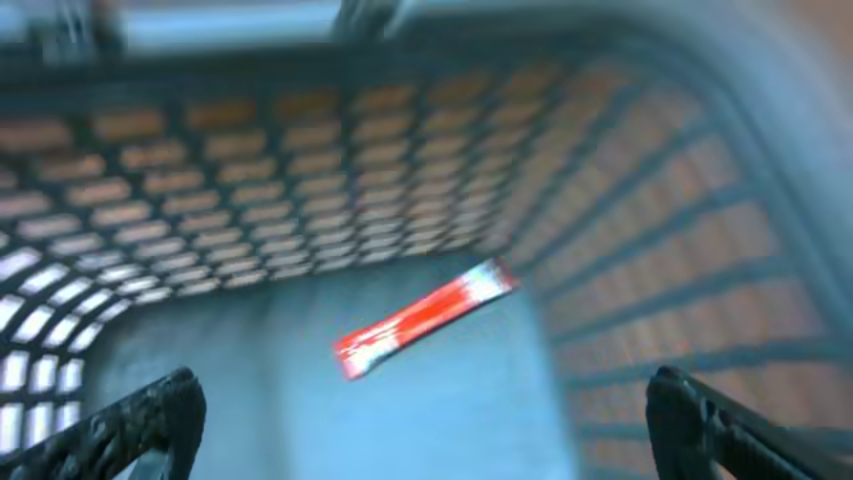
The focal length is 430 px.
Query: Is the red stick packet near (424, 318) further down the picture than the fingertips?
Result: no
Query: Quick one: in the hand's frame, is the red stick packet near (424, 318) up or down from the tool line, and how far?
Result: down 148 mm
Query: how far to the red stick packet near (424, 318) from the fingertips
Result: 274 mm
